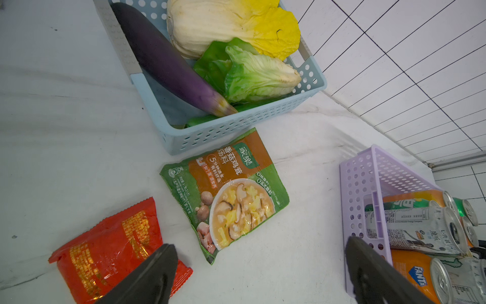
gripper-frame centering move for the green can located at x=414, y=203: 30 cm right; 13 cm down
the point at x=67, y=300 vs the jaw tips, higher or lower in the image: lower
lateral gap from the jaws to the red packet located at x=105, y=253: 13 cm left
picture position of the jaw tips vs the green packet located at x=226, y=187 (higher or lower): lower
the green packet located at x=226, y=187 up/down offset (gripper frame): 6 cm down
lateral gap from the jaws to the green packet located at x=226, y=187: 3 cm left
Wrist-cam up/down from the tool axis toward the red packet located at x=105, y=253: down
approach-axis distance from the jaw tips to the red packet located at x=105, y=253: 3 cm
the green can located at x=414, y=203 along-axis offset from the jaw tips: 18 cm
